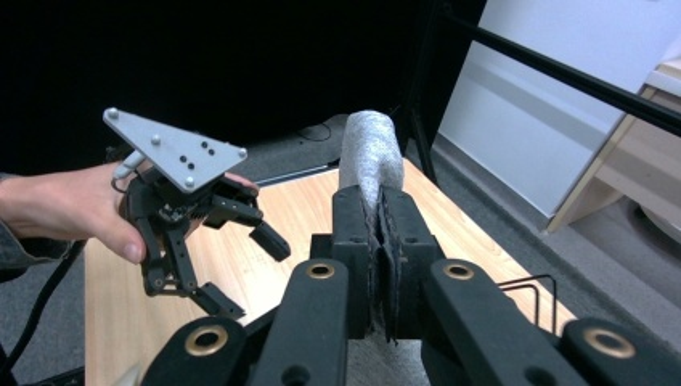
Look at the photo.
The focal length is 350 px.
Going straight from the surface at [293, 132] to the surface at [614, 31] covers 1.31 meters.
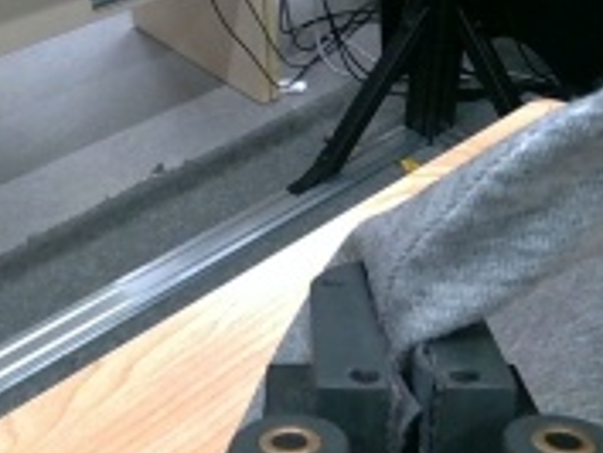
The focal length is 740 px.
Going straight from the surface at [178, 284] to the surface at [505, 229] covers 1.24 meters.
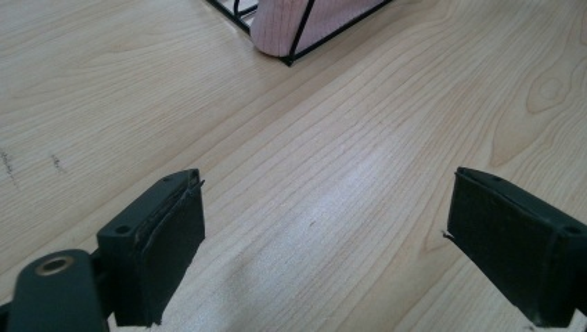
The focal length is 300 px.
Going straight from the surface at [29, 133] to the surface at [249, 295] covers 0.16 meters.
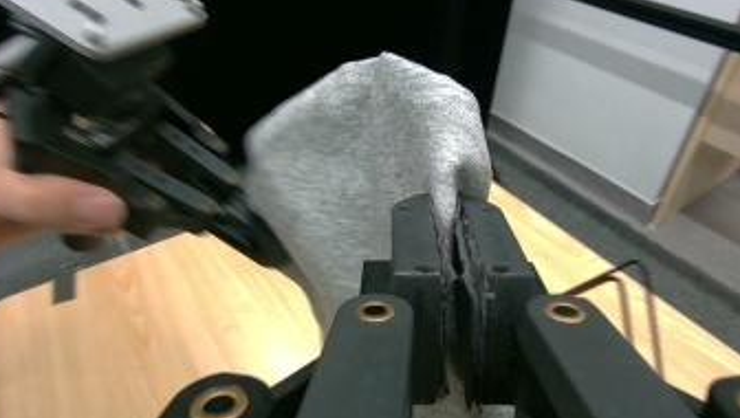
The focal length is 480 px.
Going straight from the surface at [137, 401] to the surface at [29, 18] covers 0.36 meters.
